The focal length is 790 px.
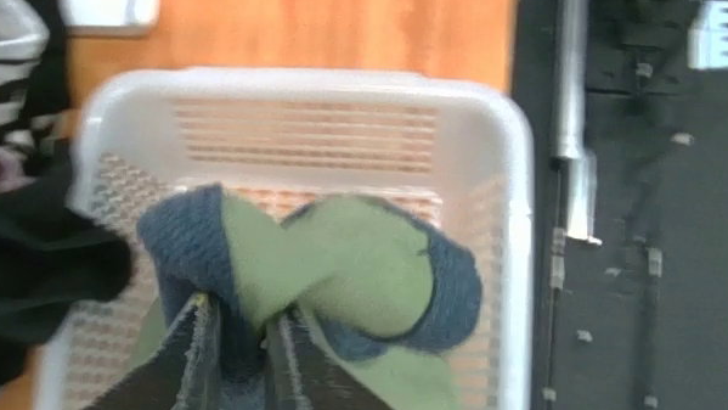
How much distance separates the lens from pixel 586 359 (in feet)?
1.755

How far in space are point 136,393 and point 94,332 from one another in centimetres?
40.1

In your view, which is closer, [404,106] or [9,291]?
[9,291]

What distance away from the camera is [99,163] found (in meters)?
0.469

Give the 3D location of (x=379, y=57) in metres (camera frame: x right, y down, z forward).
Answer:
(0.009, -0.108, 0.588)

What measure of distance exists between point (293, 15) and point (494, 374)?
1.011 ft

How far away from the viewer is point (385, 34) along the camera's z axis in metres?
0.593

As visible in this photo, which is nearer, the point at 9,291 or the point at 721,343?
the point at 9,291

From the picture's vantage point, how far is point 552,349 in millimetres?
538

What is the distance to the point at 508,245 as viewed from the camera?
45.1cm

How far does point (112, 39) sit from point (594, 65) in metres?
0.355

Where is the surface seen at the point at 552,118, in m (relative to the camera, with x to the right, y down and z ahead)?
(0.129, -0.060, 0.578)

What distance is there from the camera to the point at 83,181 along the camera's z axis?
0.454m

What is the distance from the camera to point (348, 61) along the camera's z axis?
58.7 cm

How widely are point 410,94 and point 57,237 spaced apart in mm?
221

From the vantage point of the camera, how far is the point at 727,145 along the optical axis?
0.563m

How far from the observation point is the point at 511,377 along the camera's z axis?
1.412 ft

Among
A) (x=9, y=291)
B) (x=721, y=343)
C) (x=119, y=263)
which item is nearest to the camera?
(x=9, y=291)

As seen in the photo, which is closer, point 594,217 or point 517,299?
point 517,299

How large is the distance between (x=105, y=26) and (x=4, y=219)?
1.019 ft

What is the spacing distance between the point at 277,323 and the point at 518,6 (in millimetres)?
515

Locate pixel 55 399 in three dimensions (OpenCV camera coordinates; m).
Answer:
(-0.176, 0.111, 0.428)

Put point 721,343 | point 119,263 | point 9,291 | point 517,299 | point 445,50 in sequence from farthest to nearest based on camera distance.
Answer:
point 445,50, point 721,343, point 517,299, point 119,263, point 9,291
